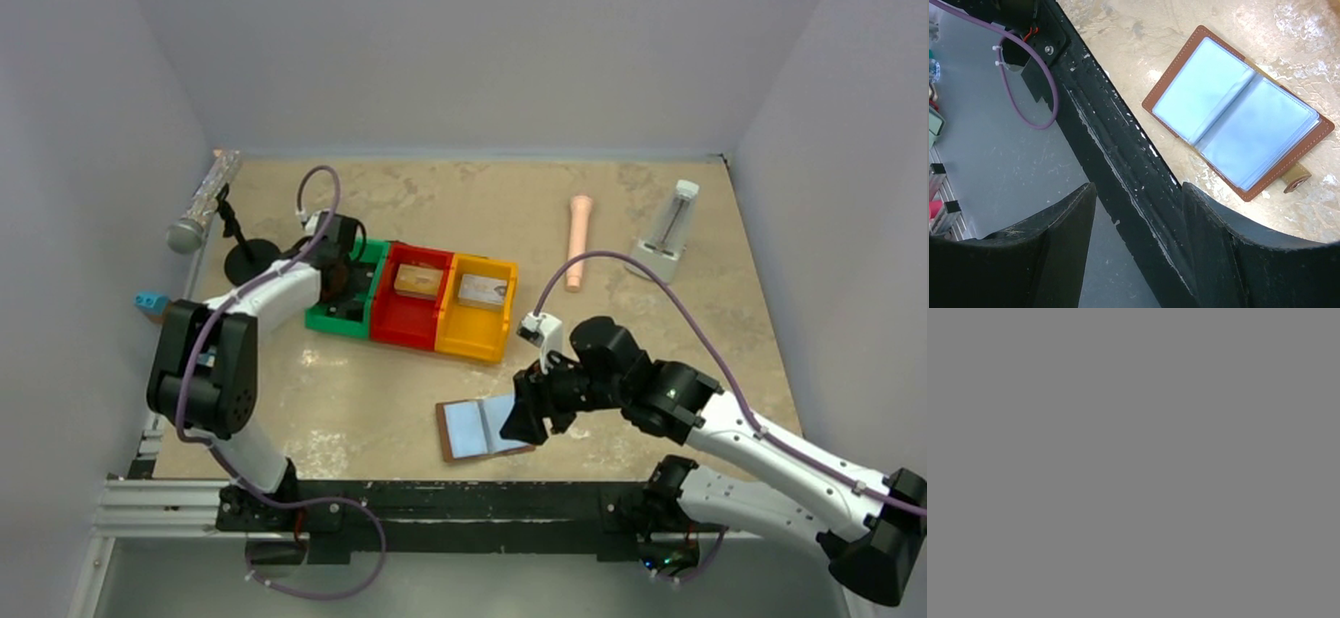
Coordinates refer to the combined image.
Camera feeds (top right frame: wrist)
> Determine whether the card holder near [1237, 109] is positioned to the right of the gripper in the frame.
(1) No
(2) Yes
(2) Yes
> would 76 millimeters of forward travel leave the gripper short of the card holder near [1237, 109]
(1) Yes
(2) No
(1) Yes
